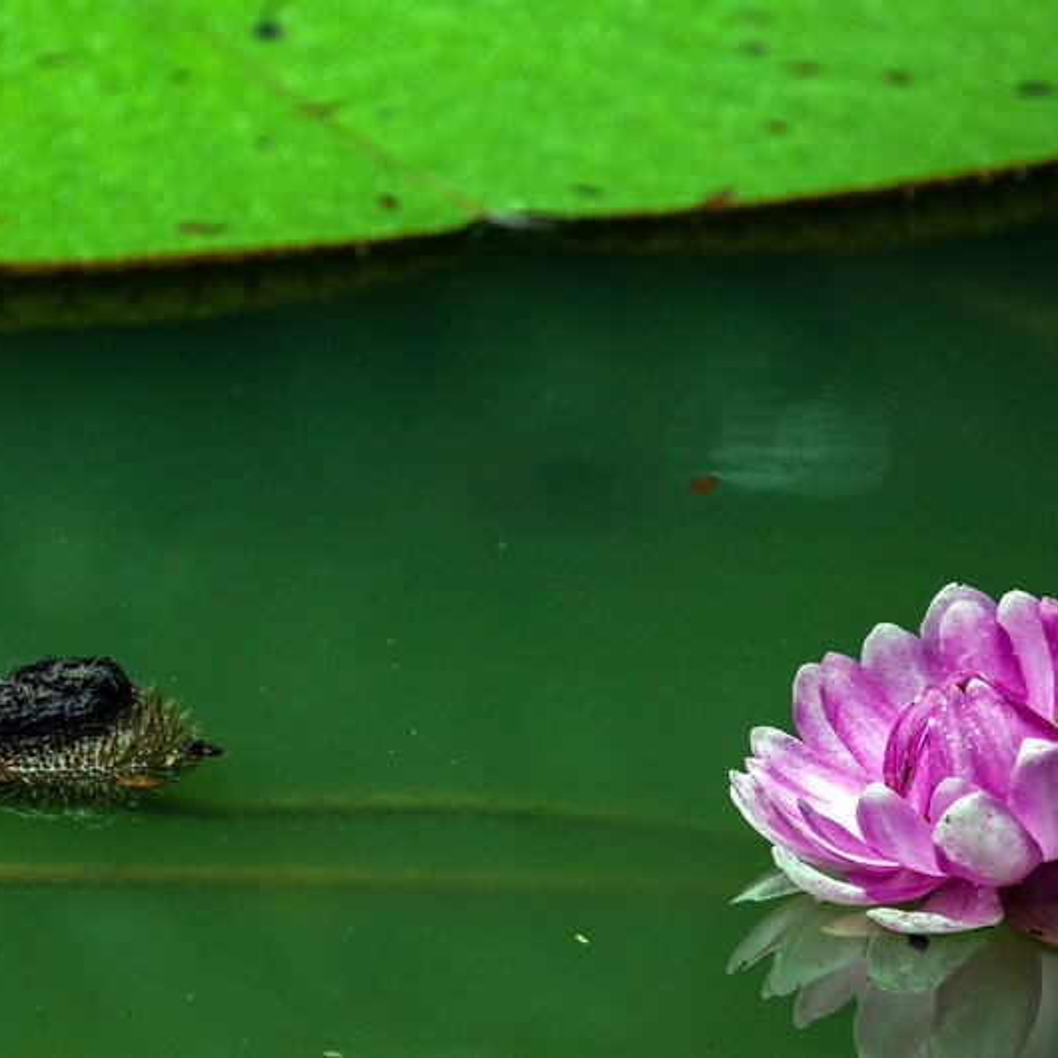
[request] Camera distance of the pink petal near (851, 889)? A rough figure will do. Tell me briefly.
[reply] Roughly 1.3 m.
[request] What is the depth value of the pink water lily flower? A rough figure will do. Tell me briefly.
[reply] 1.3 m or so.
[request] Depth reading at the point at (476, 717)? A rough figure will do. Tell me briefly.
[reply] Close to 1.5 m.
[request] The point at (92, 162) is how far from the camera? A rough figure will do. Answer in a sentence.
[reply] The depth is 1.9 m.
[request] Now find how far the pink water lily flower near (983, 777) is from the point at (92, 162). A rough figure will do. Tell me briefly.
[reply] Close to 0.8 m.
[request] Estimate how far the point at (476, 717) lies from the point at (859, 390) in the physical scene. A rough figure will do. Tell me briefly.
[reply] Close to 0.4 m.
